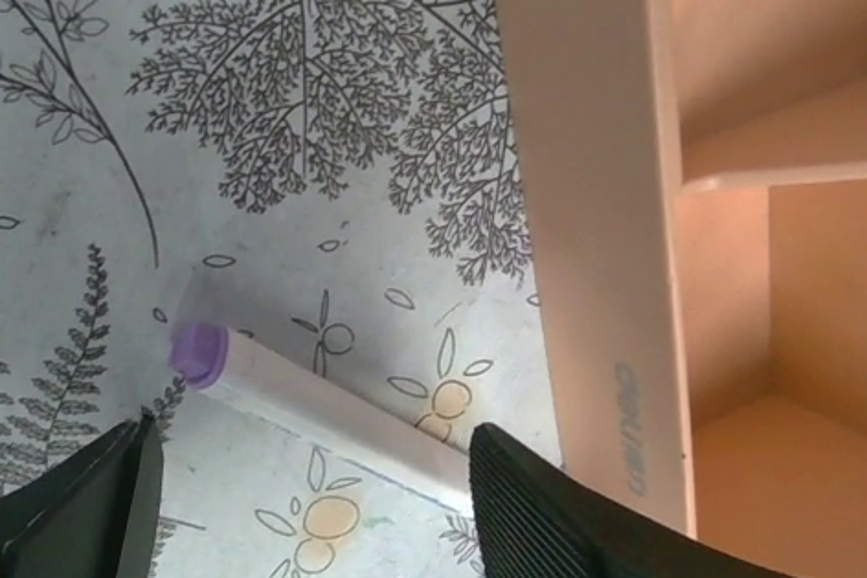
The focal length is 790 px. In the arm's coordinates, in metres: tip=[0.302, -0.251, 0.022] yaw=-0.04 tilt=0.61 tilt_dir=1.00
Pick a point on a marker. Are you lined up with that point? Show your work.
Marker: pixel (228, 367)
Spot straight below the gripper: (296, 410)
Error right in the picture ≈ -0.015 m
Error up in the picture ≈ 0.013 m
Picture right, in the arm's axes = (cos(yaw), sin(yaw)) = (cos(-0.04), sin(-0.04)) = (0.999, -0.040)
Picture up, in the arm's axes = (-sin(yaw), cos(yaw)) = (0.040, 0.999)
Move = error right × picture right + error up × picture up = -0.015 × (0.999, -0.040) + 0.013 × (0.040, 0.999) = (-0.014, 0.014) m
Target = tip + move = (0.302, -0.251) + (-0.014, 0.014) = (0.288, -0.237) m
Distance to move = √((-0.014)² + 0.014²) = 0.01980 m
Lined up (within 0.02 m)? 0.01980 < 0.02, so yes
